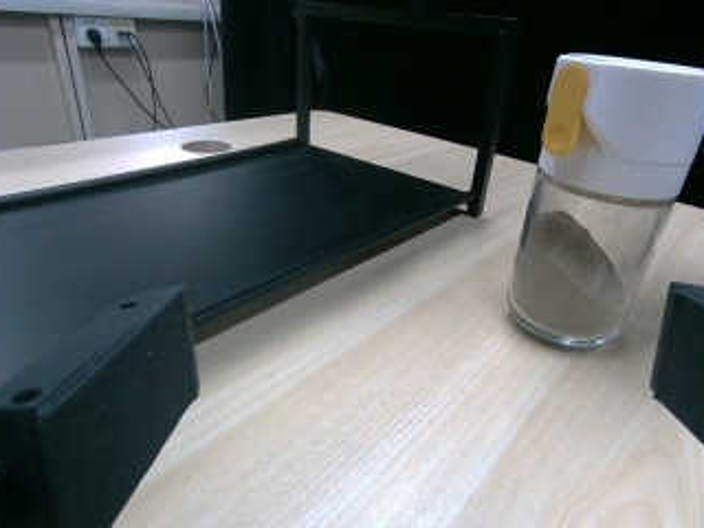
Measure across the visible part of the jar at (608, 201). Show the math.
Physical span ≈ 4.9 cm
Edges: (532, 182), (667, 216)
Apparent span = √((667 − 532)² + (216 − 182)²) = 139 px
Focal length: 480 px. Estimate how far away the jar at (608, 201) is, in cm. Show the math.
Distance from the camera = focal length × physical span ÷ apparent span = 480 × 4.9 ÷ 139 = 16.9 cm
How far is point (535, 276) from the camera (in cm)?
19.7
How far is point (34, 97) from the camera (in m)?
1.315
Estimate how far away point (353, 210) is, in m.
0.304
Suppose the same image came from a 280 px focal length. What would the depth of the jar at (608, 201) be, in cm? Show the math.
Distance from the camera = focal length × physical span ÷ apparent span = 280 × 4.9 ÷ 139 = 9.9 cm
